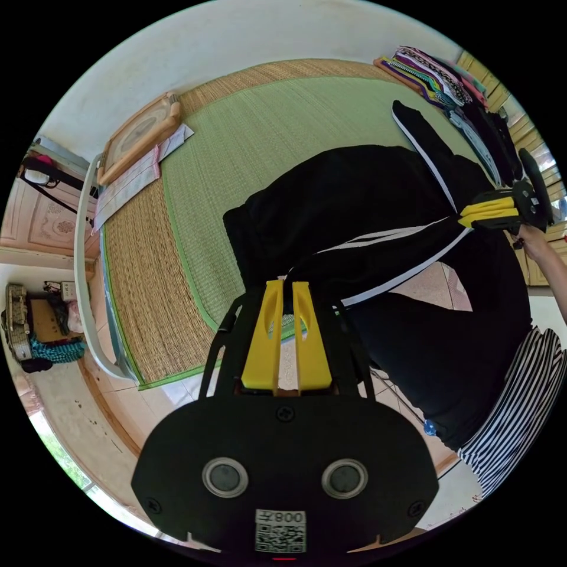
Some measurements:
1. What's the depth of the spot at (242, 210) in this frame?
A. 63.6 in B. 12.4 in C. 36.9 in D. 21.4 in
B
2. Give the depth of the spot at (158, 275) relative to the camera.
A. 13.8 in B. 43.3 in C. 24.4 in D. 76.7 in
A
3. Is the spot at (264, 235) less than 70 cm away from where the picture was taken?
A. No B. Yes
B
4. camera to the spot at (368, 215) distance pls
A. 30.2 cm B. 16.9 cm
A
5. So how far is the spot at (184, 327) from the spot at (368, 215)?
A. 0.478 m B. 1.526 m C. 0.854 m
A
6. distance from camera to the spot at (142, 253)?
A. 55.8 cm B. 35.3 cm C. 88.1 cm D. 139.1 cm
B
